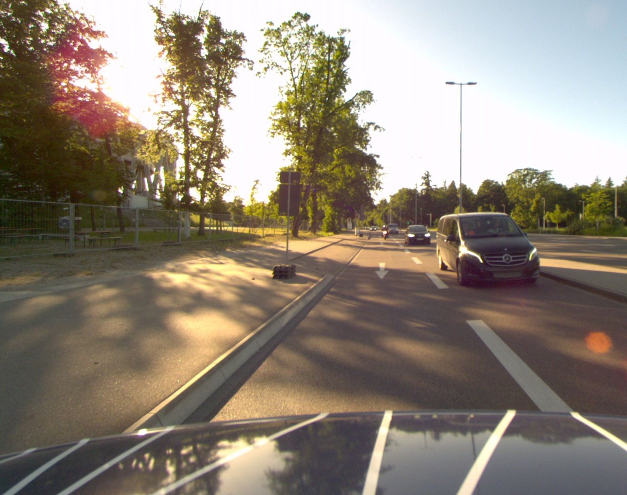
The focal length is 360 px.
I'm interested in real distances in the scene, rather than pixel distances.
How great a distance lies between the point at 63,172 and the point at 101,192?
3043 millimetres

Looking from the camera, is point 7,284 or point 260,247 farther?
point 260,247

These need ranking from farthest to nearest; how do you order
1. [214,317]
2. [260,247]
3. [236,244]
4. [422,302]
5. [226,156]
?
1. [226,156]
2. [236,244]
3. [260,247]
4. [422,302]
5. [214,317]

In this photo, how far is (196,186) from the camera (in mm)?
30979

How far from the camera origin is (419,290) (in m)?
9.02

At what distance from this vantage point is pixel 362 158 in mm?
43925

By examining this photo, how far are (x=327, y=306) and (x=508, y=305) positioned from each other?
3768mm

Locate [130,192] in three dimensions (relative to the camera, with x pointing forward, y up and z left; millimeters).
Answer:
(37525, 5181, 16041)

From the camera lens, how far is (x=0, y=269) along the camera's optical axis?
12930mm

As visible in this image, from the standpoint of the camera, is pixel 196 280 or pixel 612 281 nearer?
pixel 612 281

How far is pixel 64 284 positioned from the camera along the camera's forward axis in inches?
414

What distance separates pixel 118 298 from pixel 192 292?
52.4 inches

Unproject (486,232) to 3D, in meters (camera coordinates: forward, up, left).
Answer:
(10.20, 0.43, -5.31)

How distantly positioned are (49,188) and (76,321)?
29.2m

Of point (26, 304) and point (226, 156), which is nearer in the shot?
point (26, 304)

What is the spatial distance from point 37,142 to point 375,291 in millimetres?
27128

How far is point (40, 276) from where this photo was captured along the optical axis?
38.1 feet

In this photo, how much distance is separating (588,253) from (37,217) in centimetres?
3636

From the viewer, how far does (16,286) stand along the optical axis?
10105 mm

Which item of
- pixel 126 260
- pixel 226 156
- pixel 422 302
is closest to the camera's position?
pixel 422 302

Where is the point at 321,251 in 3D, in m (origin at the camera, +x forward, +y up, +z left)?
(22.13, -0.26, -0.74)

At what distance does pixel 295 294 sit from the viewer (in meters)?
8.52

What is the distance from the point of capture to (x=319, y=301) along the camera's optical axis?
8683 millimetres
